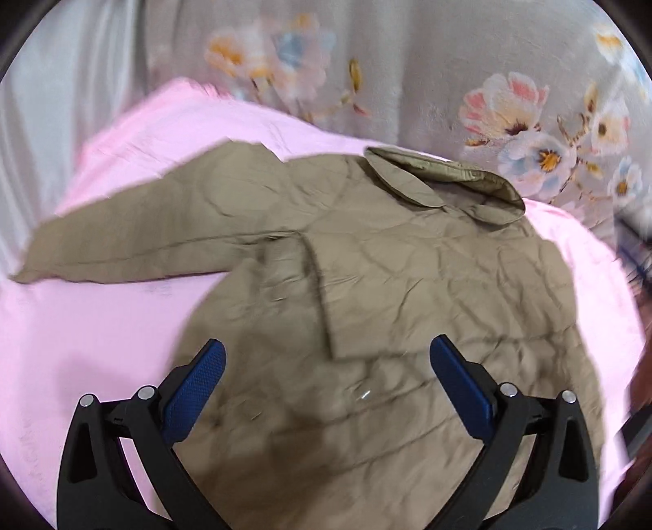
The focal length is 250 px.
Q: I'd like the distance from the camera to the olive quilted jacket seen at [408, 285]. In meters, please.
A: Close to 0.214 meters.
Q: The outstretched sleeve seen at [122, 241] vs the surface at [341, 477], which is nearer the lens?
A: The surface at [341, 477] is closer.
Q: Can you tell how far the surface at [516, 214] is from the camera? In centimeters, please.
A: 30.5 centimeters from the camera.
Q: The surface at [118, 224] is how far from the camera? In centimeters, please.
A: It's about 21.1 centimeters away.
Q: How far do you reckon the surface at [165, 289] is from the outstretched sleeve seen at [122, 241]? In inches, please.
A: Around 3.4 inches, point to point.
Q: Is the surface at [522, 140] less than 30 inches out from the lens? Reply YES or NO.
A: YES
